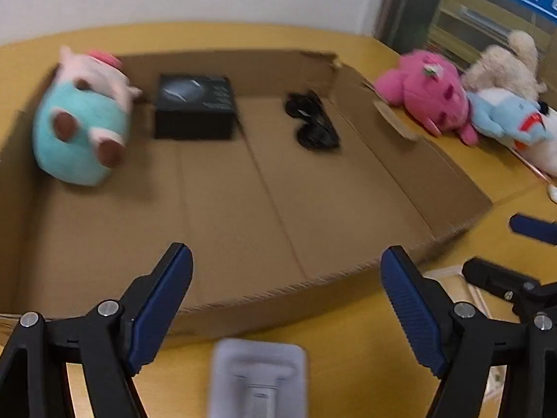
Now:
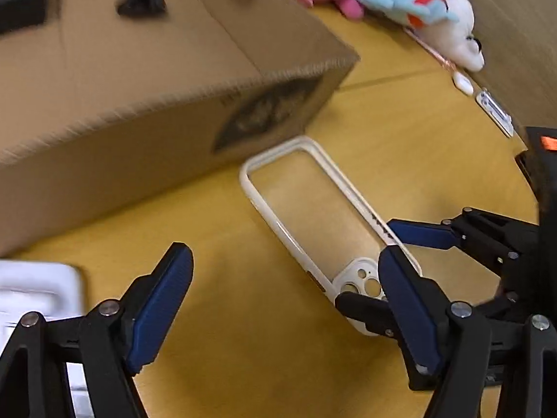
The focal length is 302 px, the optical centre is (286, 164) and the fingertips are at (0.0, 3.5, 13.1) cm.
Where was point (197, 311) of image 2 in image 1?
[373, 381]
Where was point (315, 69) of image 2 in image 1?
[471, 223]
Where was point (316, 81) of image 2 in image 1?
[469, 229]
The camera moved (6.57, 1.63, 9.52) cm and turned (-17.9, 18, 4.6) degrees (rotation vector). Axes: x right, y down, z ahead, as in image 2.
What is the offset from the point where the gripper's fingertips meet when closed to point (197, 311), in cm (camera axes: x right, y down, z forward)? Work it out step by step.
In image 1: (373, 381)
Lens distortion: too large to triangulate
Depth ≈ 14.7 cm
Right of the camera ≈ -4.9 cm
Down from the camera ≈ 8.1 cm
Offset = (right, down, depth) - fingertips = (-4.9, 8.1, 14.7) - (0.0, 3.5, 13.1) = (-4.9, 4.6, 1.6) cm
Between the fingers? no
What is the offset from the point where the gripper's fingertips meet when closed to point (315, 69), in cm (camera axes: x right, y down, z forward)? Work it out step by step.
In image 1: (471, 223)
Lens distortion: too large to triangulate
Depth ≈ 16.0 cm
Right of the camera ≈ 1.6 cm
Down from the camera ≈ -5.3 cm
Offset = (right, down, depth) - fingertips = (1.6, -5.3, 16.0) - (0.0, 3.5, 13.1) = (1.6, -8.8, 2.9) cm
Between the fingers? no
